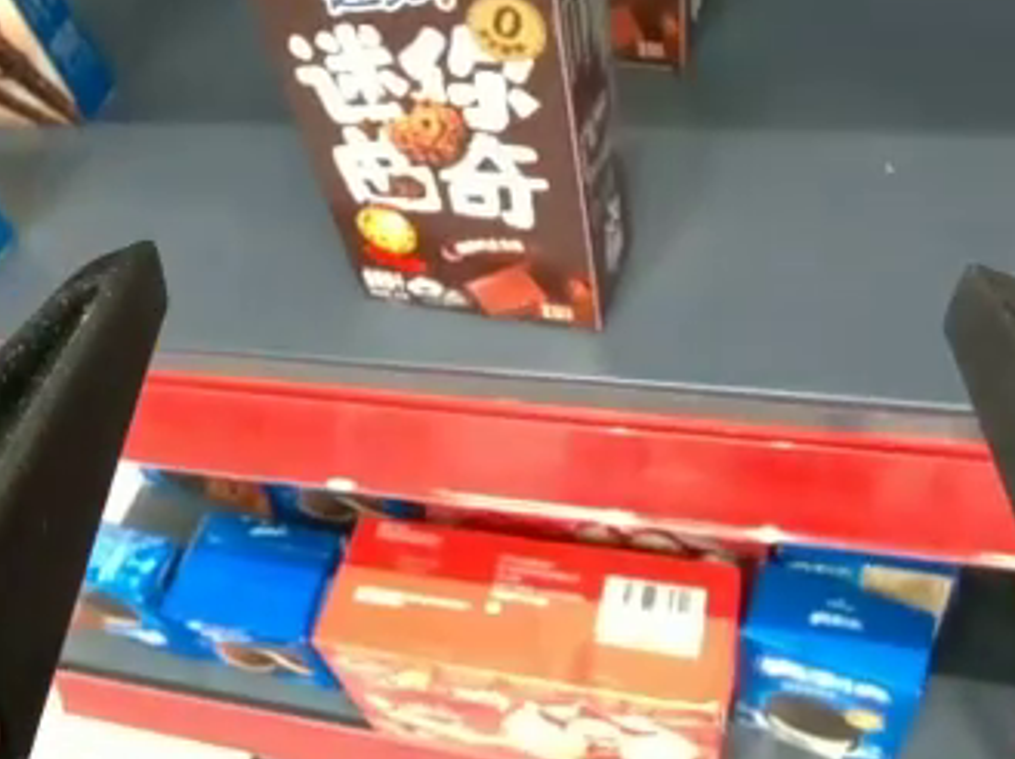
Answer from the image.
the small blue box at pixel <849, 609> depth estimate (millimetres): 561
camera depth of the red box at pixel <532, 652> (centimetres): 56
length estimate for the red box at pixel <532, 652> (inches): 9
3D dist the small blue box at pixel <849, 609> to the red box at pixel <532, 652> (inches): 7
